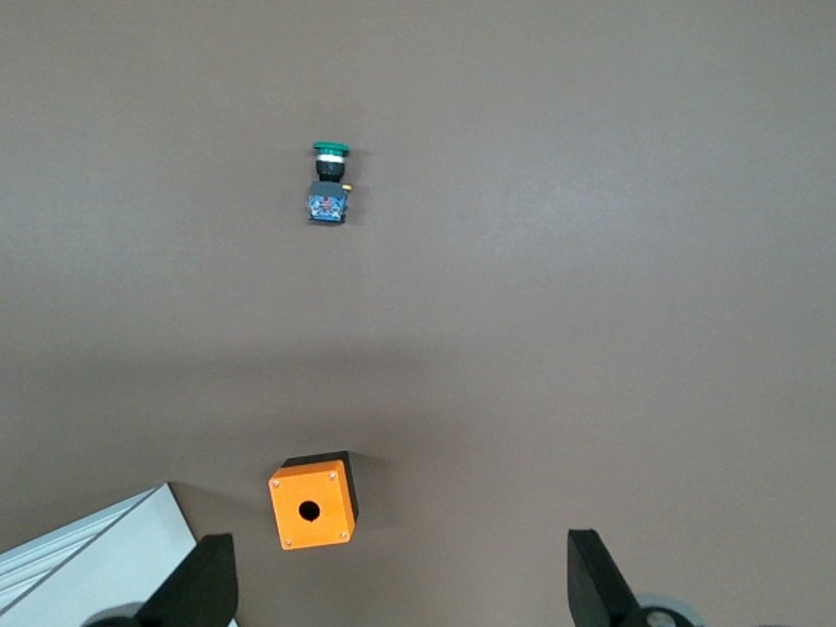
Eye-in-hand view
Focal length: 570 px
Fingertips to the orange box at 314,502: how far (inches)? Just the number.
17.7

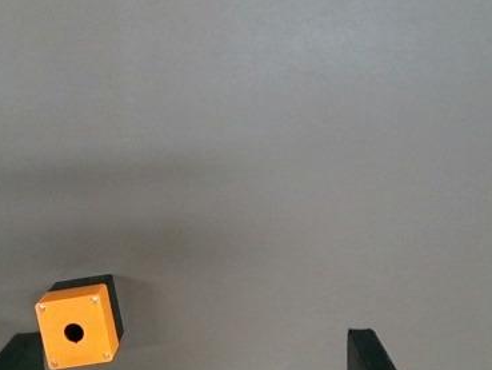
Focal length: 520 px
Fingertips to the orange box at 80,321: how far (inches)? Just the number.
17.2

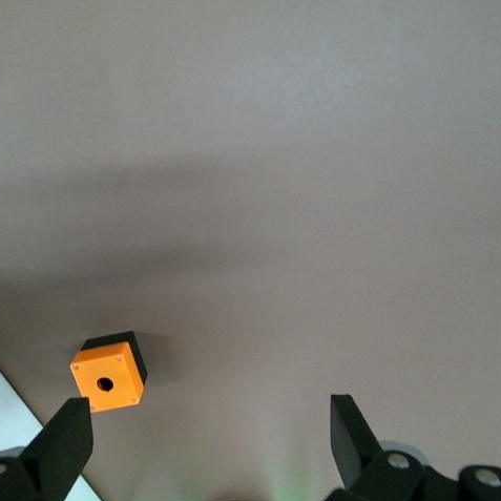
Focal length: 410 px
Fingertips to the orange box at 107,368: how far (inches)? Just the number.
15.7

